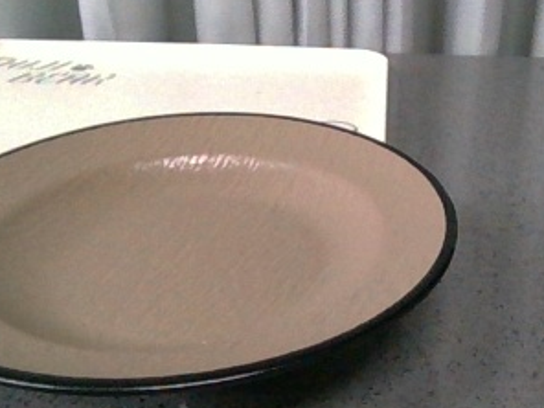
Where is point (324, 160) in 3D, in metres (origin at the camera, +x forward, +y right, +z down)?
(0.372, 0.027, -0.021)

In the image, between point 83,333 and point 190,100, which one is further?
point 190,100

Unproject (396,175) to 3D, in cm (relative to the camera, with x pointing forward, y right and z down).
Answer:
(34.1, 5.8, -1.3)

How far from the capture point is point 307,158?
0.377m

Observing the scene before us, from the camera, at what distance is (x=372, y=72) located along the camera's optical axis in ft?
2.111

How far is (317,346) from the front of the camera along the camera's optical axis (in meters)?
0.224

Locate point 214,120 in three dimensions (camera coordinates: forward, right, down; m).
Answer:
(0.402, -0.030, -0.044)

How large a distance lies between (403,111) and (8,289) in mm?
358

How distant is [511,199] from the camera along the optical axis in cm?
42.3

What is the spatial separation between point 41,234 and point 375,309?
169mm

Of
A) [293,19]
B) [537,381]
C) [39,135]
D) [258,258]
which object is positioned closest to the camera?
[537,381]

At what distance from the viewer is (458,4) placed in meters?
0.717

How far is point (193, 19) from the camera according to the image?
77.3cm

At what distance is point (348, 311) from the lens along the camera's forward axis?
0.248 metres

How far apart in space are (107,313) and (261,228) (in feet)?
0.289

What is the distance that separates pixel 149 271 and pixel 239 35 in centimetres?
45.6

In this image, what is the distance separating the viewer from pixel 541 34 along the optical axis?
0.720 meters

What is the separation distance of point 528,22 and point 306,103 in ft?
0.959

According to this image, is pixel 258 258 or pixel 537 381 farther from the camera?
pixel 258 258

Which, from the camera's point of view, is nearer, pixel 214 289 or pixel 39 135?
pixel 214 289

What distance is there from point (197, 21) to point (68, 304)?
506 mm

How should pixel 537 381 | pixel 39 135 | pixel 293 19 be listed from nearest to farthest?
pixel 537 381 < pixel 39 135 < pixel 293 19

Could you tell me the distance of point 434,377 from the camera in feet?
0.913
